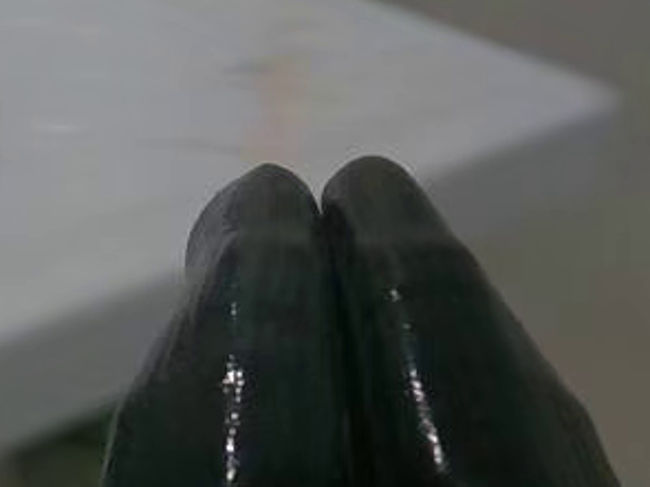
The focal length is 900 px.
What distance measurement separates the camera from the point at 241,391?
0.062m

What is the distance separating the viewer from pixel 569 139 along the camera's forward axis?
0.375m

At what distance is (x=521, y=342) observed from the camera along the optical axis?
6.9 centimetres

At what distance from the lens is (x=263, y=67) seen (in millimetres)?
396

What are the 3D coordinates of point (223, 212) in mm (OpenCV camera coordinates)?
(-10, -3, 87)

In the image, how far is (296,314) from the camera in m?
0.069

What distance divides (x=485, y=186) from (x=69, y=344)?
0.569ft

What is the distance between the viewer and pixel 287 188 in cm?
9.0

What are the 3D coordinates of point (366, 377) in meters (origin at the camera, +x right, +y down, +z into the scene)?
(0.003, 0.010, 0.067)

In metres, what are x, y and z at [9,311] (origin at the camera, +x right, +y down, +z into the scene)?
(-0.086, 0.019, 0.240)

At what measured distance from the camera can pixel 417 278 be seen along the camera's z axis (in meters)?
0.071

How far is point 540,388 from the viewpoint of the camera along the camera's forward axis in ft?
0.215

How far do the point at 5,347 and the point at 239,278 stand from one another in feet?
0.630

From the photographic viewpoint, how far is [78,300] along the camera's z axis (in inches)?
9.92
